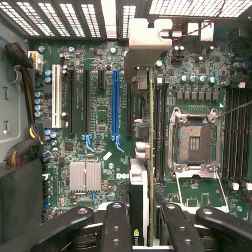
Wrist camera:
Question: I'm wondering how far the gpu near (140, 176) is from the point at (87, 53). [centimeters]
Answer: 21.7 cm

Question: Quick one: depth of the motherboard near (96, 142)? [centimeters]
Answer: About 29.7 cm.

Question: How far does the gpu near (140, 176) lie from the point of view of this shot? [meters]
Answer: 0.135 m from the camera.

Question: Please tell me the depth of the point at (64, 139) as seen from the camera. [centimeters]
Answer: Close to 29.7 cm.

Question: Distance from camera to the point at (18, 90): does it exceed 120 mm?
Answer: yes

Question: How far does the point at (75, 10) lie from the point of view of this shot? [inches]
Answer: That's 8.2 in.

